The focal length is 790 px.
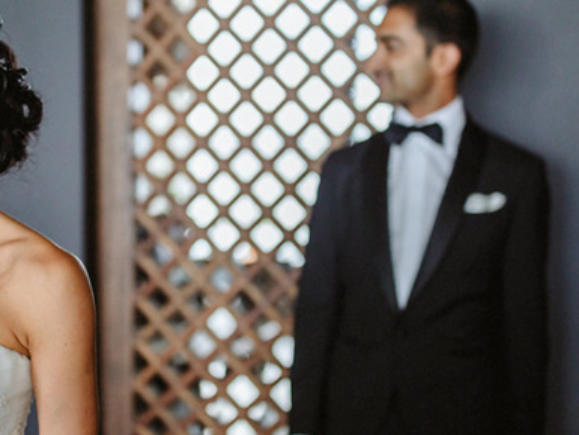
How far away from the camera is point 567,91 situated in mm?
2026

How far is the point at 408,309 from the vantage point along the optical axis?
172cm

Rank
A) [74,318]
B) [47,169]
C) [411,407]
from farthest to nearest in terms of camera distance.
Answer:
[47,169], [411,407], [74,318]

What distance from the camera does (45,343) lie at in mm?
954

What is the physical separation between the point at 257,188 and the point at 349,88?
384 millimetres

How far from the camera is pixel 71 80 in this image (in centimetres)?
221

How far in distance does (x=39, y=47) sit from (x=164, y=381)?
1.09 metres

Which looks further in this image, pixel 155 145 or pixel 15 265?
pixel 155 145

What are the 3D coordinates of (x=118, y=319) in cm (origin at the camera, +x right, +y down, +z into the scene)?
(-51, 31, 233)

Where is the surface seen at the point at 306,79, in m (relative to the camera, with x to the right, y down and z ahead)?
(0.04, -0.38, 2.18)

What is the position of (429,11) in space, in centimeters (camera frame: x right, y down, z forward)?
(31, -46, 180)

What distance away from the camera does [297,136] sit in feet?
7.22

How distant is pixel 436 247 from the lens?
1.71m

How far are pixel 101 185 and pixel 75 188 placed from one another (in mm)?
85

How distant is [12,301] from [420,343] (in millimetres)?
968

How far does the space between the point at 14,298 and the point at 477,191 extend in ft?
3.52

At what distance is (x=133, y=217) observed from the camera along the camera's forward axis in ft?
7.53

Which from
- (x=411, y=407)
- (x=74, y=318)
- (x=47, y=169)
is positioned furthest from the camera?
(x=47, y=169)

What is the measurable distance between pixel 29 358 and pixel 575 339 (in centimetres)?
151

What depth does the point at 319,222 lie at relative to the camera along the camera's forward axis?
5.96 ft

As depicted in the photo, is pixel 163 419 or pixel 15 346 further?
pixel 163 419

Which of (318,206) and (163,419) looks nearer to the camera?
(318,206)

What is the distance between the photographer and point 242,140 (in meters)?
2.22
